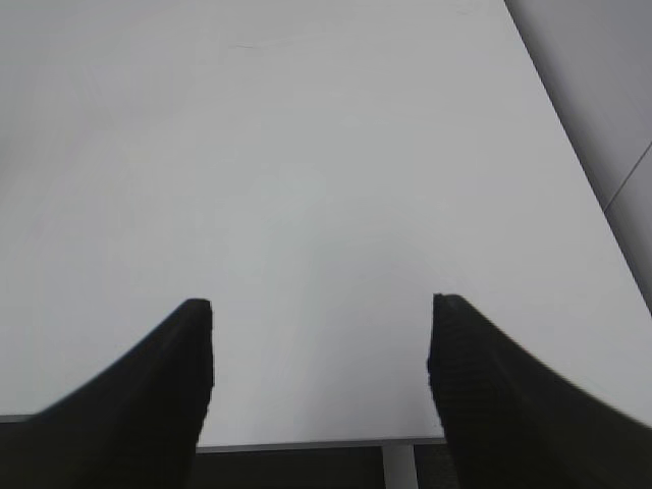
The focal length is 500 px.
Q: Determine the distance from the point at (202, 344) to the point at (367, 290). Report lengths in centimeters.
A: Approx. 28 centimeters
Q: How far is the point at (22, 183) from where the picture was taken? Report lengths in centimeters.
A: Approx. 44 centimeters
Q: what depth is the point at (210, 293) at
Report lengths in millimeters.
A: Approx. 379 millimeters
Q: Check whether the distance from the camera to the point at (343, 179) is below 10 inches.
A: Nope
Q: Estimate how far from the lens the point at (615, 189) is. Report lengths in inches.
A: Approx. 18 inches
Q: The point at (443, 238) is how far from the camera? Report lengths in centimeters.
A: Approx. 41 centimeters
